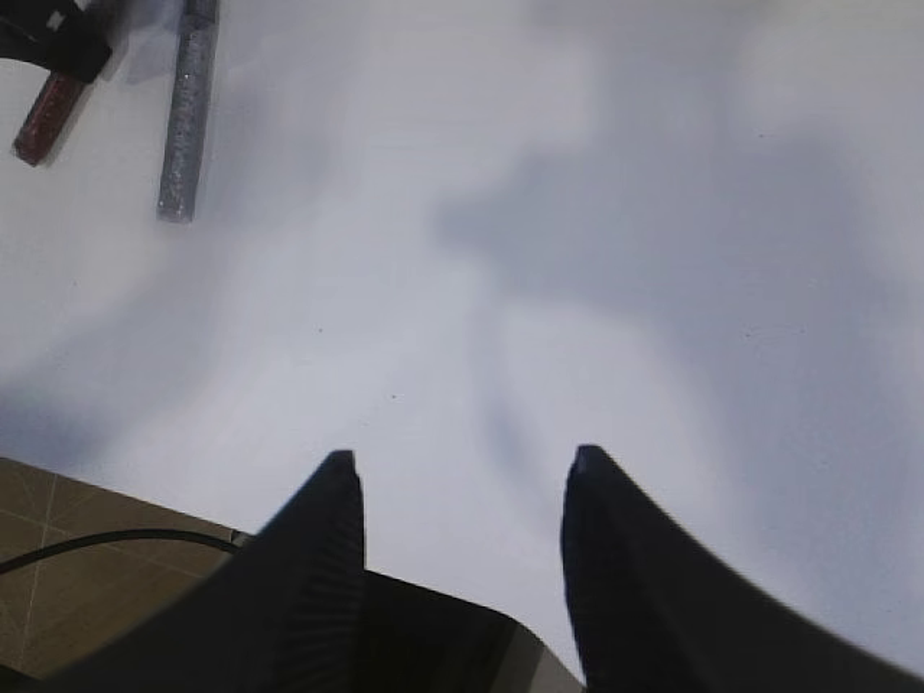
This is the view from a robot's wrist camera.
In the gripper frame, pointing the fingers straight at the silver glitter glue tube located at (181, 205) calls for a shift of 132 millimeters left and 22 millimeters down.
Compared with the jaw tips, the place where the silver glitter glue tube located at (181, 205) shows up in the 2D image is higher.
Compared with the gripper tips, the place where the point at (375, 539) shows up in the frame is lower.
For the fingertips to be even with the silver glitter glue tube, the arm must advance 247 millimeters.
